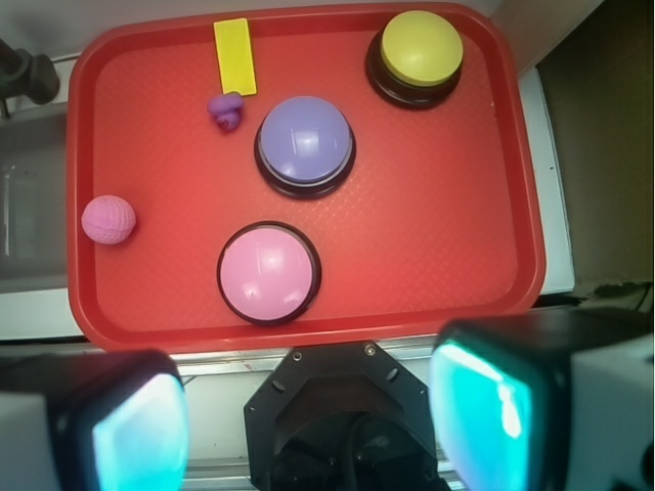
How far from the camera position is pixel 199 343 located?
10.87 inches

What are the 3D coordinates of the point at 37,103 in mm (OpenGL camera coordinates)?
(-270, 145, -306)

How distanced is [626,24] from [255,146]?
311mm

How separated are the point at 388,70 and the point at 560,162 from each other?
192mm

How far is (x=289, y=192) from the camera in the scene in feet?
0.948

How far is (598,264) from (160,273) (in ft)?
1.279

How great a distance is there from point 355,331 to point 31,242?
1.024 feet

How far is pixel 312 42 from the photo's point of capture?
1.021ft

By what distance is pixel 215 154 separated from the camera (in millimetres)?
301

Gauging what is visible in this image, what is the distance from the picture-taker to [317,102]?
0.892 ft

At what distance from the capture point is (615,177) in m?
0.258

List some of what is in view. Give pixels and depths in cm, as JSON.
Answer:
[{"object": "pink button", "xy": [268, 272], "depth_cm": 25.9}, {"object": "yellow wedge", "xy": [233, 55], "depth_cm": 29.6}, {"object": "yellow button", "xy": [419, 53], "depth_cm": 27.9}, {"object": "small pink dimpled ball", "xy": [110, 220], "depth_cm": 26.6}, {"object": "purple-blue button", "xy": [305, 144], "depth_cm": 27.0}, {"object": "red tray", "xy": [451, 235], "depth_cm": 29.7}]

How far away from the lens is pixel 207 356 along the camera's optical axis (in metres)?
0.284

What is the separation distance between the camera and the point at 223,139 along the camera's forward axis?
0.991ft

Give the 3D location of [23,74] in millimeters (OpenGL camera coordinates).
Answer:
(-252, 155, -265)
